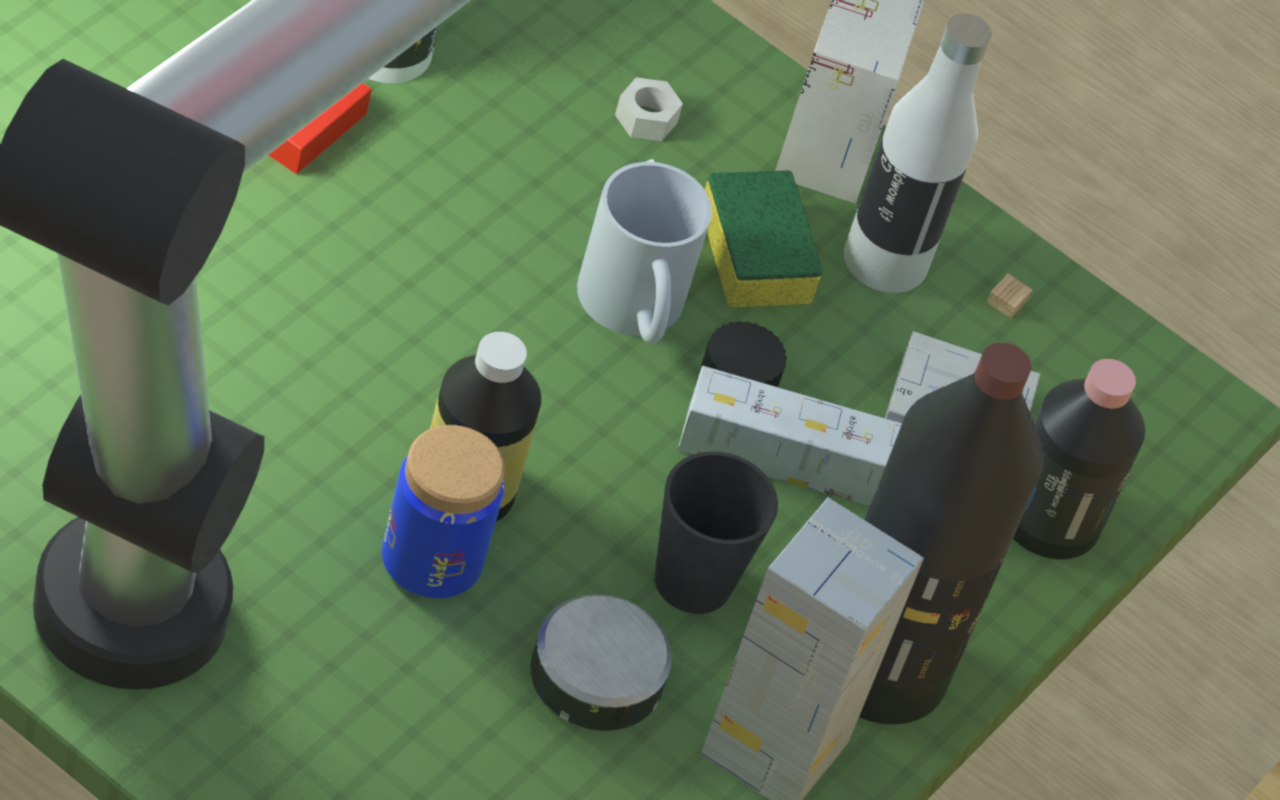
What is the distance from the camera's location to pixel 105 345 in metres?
2.20

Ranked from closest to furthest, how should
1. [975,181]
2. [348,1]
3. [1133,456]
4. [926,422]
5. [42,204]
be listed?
1. [42,204]
2. [348,1]
3. [926,422]
4. [1133,456]
5. [975,181]

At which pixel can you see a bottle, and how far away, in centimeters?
(1082, 460), 264.8 centimeters

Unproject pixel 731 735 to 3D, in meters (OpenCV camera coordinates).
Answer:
(0.056, 0.206, 2.544)

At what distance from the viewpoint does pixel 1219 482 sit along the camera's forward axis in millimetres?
2796

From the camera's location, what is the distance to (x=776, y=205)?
2829mm

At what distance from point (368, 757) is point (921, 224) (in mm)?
557

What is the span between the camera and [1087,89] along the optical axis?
13.679ft

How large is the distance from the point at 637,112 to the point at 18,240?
44.5 cm

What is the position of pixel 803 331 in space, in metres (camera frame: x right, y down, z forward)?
(0.111, -0.046, 2.810)

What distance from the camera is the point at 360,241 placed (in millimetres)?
2785

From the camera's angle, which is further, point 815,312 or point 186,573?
point 815,312

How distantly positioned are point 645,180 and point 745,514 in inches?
10.36

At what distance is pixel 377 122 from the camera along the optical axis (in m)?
2.85

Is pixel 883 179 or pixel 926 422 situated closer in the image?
pixel 926 422

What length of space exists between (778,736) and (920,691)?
12.1 cm

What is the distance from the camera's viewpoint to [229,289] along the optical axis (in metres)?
2.74

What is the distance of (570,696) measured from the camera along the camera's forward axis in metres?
2.55
